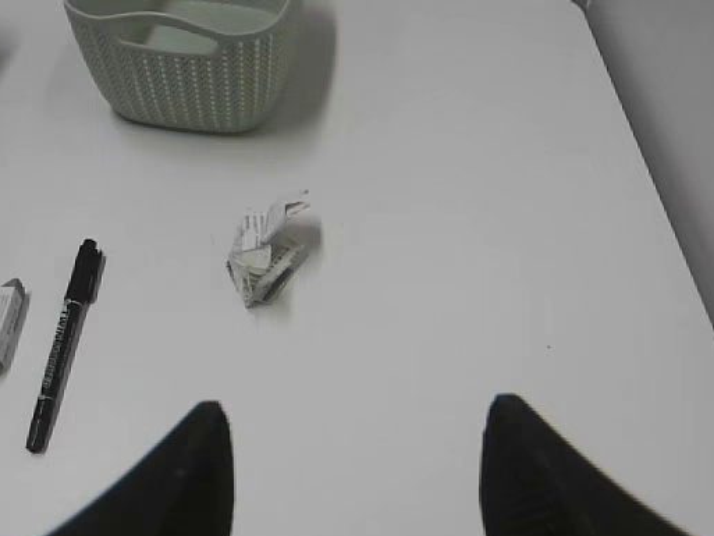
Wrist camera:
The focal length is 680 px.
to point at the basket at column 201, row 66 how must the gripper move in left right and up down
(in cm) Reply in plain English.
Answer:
Move 9.7 centimeters to the left and 3.2 centimeters up to align with the basket at column 201, row 66.
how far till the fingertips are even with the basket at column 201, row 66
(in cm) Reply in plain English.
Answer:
It's 37.5 centimeters.
